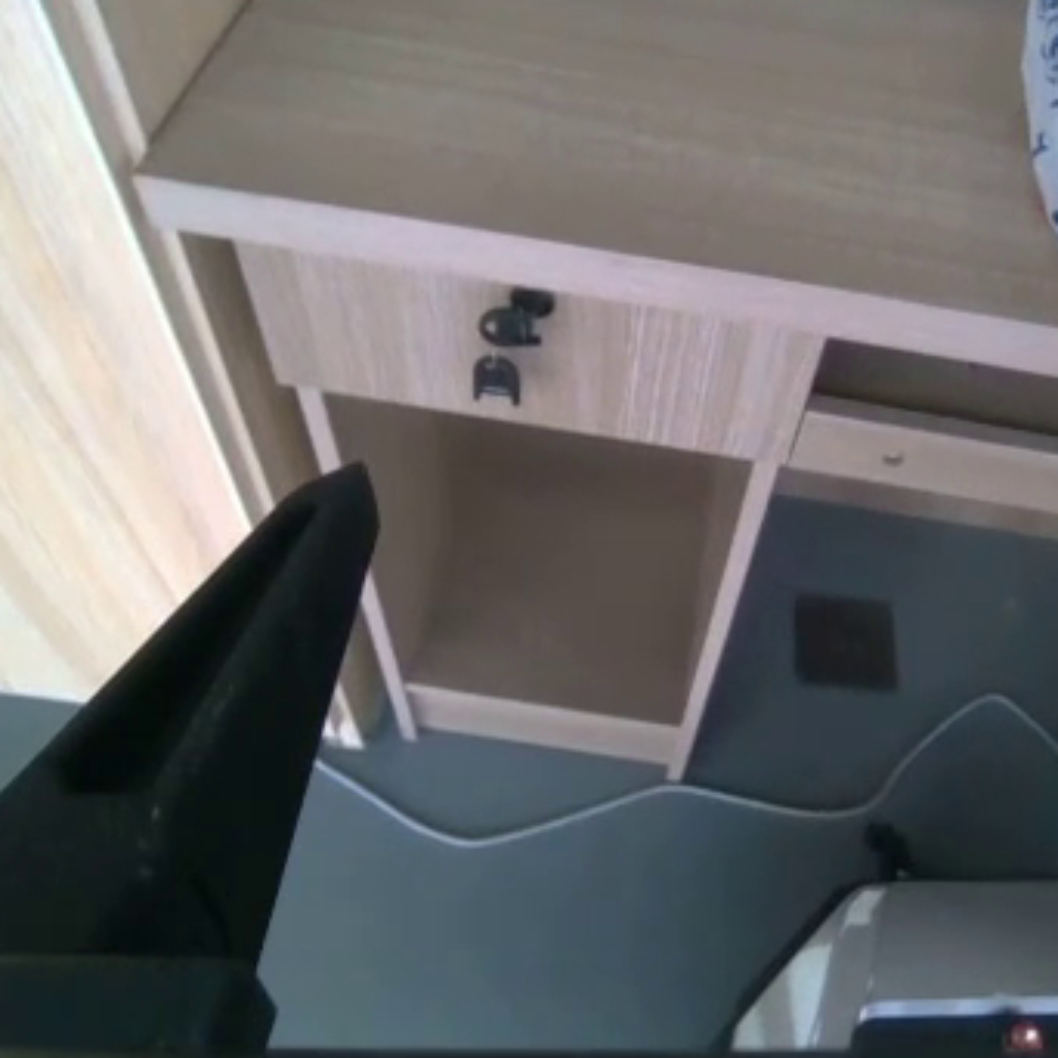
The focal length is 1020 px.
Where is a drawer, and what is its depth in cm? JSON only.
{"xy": [641, 375], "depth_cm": 52.9}
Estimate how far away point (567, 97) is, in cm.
50.6
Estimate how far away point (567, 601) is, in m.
1.010
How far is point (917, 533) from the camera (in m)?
1.234
